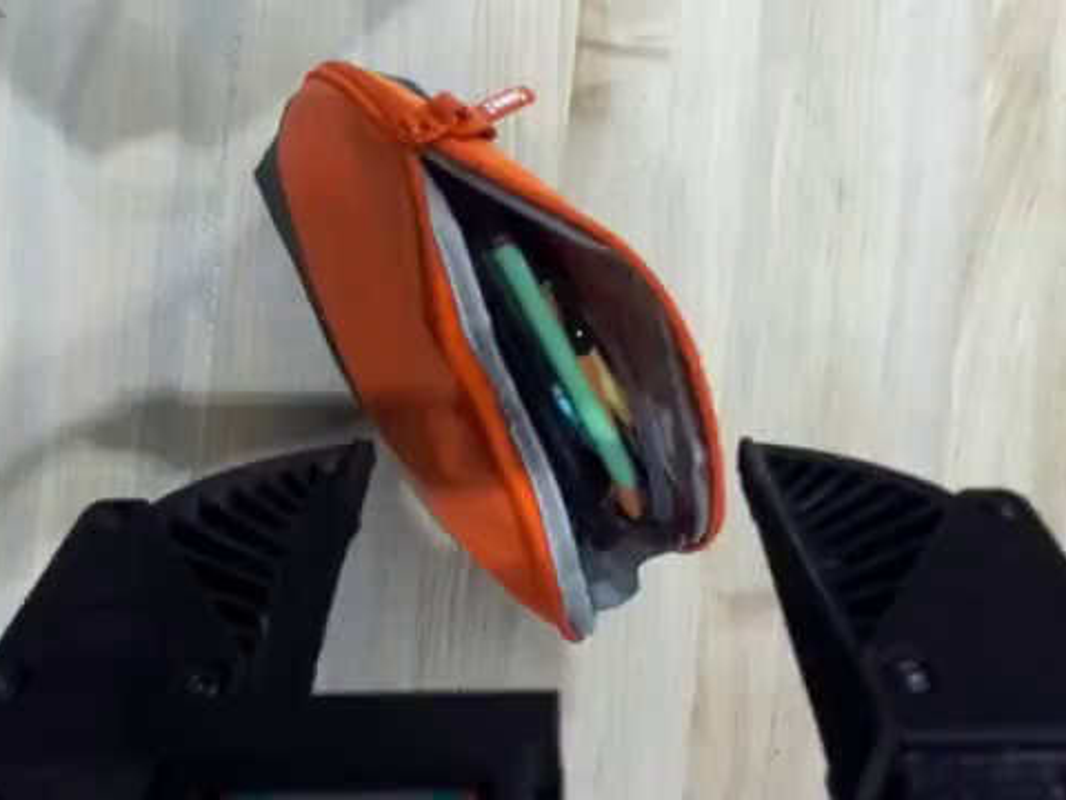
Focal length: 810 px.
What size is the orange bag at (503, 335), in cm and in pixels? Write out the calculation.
True size ≈ 22.5 cm
Opposite edges: (320, 65), (652, 555)
Apparent size = sqrt((652 - 320)^2 + (555 - 65)^2) = 592 px
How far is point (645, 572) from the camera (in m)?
0.383
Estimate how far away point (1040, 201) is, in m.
0.448
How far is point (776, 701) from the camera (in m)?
0.409
